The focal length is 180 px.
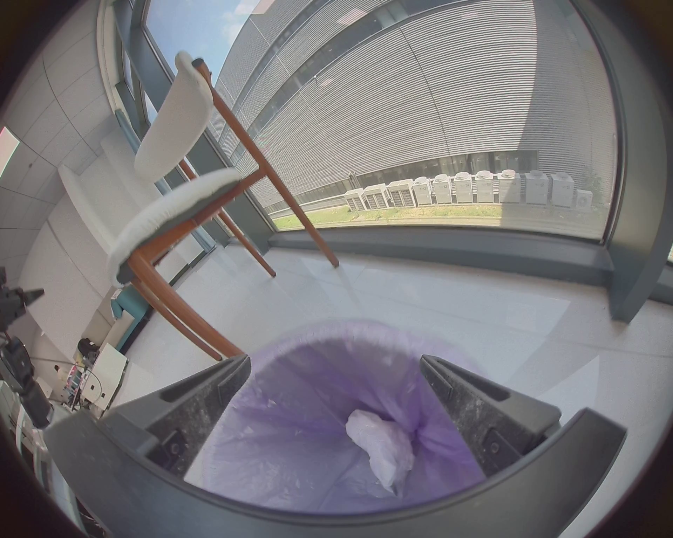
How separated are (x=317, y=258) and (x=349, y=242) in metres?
0.189

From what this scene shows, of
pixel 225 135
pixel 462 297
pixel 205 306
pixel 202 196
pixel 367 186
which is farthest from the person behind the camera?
pixel 205 306

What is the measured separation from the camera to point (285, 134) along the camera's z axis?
54.6 centimetres

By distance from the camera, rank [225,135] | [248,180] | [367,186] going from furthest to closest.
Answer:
[225,135]
[367,186]
[248,180]

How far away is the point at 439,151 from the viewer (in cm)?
33.0

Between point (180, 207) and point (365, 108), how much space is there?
0.448 meters

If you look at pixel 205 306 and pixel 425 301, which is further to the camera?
pixel 205 306

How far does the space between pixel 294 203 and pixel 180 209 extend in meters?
0.316

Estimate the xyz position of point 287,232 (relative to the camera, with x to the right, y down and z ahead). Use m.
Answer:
(-0.278, -0.222, 1.040)

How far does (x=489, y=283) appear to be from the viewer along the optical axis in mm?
326

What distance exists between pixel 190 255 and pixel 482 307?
11.714ft

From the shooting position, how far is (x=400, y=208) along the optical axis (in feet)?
1.675

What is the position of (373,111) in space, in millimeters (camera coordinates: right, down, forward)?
(92, -378, 343)

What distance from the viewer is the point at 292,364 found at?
15.8 cm

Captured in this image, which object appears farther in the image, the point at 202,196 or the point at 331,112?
the point at 331,112

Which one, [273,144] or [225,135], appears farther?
[225,135]

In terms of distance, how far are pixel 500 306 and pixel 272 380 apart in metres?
0.412

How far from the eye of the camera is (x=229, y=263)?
138.5 centimetres

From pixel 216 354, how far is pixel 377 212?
75.3 cm

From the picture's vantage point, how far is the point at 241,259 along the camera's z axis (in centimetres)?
130.8

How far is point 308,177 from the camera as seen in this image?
0.648 metres

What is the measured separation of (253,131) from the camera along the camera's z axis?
0.615 m

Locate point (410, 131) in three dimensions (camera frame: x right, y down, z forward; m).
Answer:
(0.172, -0.315, 0.335)
